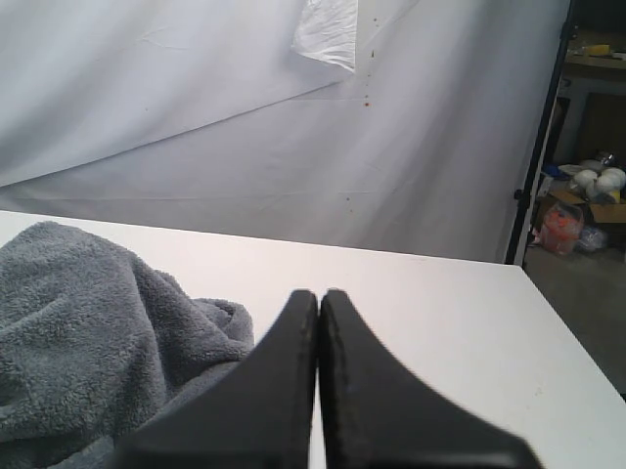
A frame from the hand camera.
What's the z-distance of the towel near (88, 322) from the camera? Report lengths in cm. About 32.8 cm.
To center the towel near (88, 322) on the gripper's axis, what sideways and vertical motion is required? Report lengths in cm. Move 15.0 cm left and 10.9 cm down.
